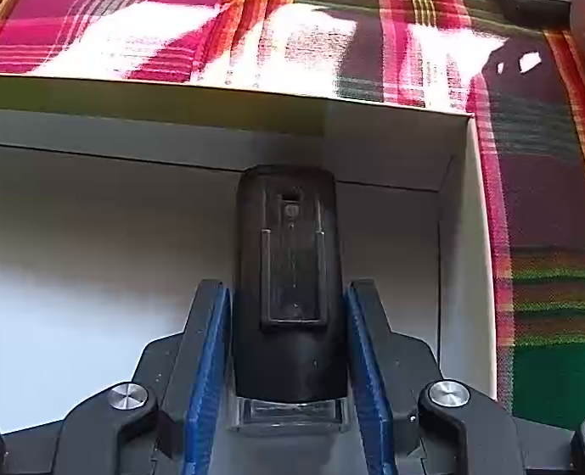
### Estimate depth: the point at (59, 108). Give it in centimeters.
13.9 centimeters

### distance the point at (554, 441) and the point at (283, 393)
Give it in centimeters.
5.4 centimeters

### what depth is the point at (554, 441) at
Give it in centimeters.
7.5 centimeters

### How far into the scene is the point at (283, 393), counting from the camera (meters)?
0.104 meters

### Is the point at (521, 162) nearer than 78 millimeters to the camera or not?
No

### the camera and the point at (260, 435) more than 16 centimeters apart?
No

